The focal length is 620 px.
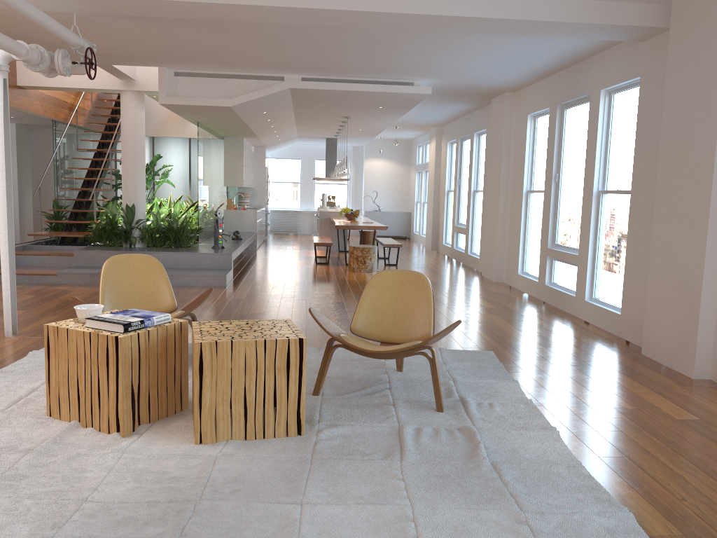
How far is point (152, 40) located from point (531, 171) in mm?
4938

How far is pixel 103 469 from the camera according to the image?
2.74 metres

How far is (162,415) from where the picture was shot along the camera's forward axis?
3.35 metres

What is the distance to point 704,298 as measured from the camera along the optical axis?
14.3ft

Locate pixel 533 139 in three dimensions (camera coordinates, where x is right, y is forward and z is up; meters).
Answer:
(2.32, 8.26, 1.73)

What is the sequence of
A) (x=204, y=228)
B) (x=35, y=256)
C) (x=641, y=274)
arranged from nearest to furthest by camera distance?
1. (x=641, y=274)
2. (x=35, y=256)
3. (x=204, y=228)

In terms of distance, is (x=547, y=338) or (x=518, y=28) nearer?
(x=518, y=28)

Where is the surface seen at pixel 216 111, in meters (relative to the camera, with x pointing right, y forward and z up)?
(-1.89, 8.26, 2.10)

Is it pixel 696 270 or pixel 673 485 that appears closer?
pixel 673 485

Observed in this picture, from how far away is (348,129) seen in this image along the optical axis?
12.8 metres

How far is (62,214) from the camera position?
10554mm

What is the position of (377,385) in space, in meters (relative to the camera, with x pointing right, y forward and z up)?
(0.12, 3.98, -0.75)

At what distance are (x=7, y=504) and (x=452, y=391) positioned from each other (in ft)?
8.14

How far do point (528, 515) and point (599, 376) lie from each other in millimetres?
2271

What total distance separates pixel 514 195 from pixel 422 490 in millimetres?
6620

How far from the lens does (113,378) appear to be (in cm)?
309

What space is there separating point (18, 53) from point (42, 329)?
2256mm

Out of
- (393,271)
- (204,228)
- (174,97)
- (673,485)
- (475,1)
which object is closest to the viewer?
(673,485)

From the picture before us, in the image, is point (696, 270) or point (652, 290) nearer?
point (696, 270)

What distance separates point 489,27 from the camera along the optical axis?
510 cm

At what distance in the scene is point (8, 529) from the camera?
2257mm

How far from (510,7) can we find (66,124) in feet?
27.9

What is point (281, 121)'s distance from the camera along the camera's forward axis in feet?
35.8
